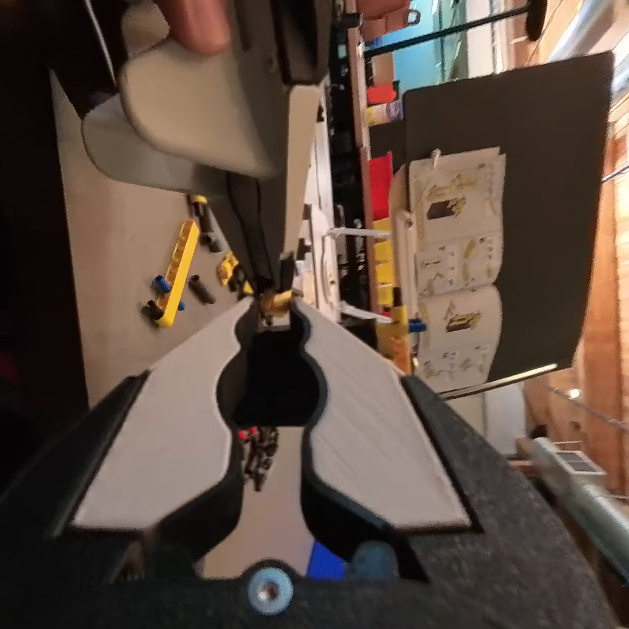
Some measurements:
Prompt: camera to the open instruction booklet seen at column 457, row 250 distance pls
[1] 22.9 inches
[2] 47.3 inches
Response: 1

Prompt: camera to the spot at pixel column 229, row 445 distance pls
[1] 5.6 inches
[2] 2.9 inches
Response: 2

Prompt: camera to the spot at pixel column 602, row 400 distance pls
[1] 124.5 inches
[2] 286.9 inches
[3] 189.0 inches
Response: 3

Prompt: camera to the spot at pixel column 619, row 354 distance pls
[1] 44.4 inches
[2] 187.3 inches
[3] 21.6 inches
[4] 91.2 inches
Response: 2

